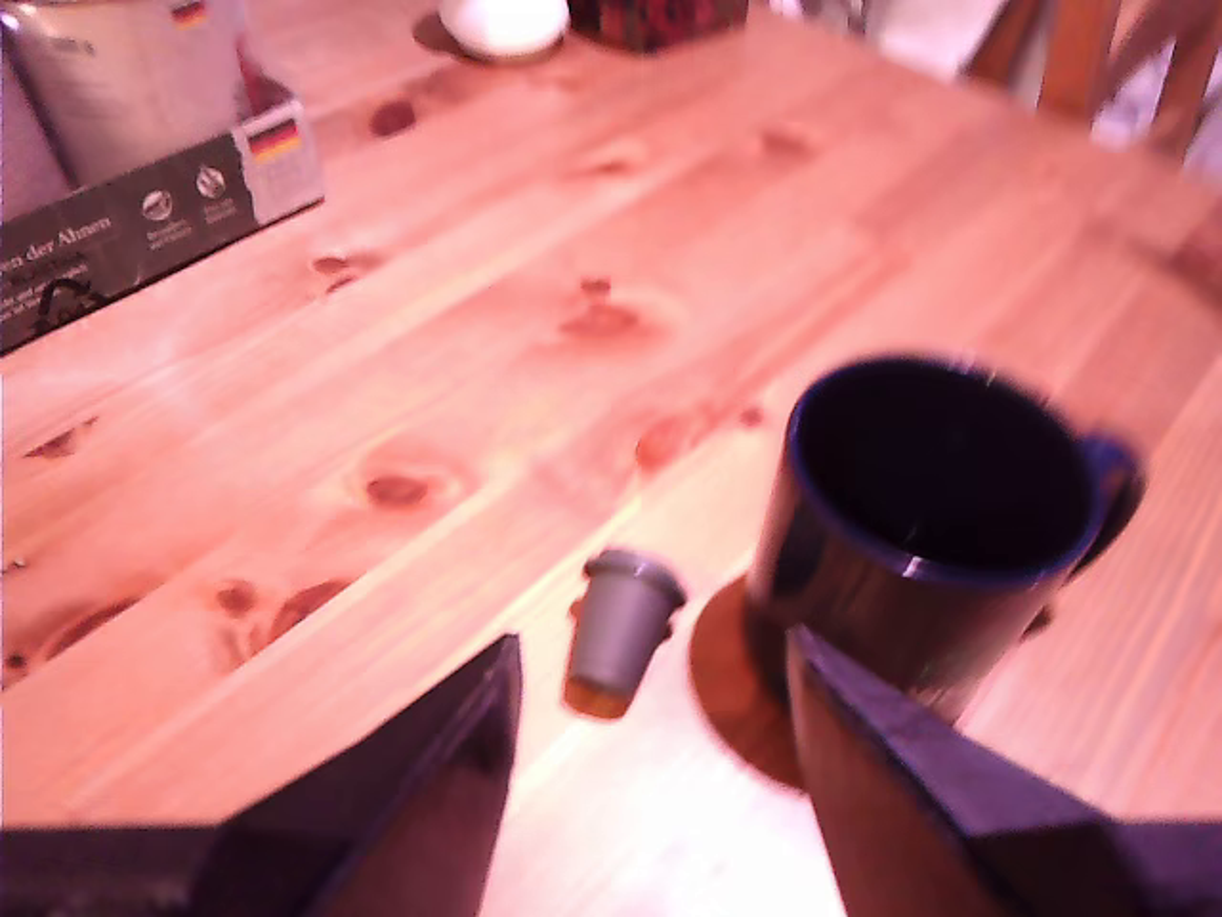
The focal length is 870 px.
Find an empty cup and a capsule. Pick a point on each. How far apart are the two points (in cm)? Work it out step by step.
Empty cup: at (927, 505), depth ~ 28.8 cm
Capsule: at (621, 627), depth ~ 27.2 cm
Gap across the image ~ 10.8 cm
Depth gap = 28.8 - 27.2 = 1.6 cm
Total distance = sqrt(gap across the image**2 + depth gap**2) = sqrt(10.8**2 + 1.6**2) = 10.9 cm
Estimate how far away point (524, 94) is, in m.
0.54
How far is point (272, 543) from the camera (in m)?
0.32
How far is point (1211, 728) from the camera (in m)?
0.28
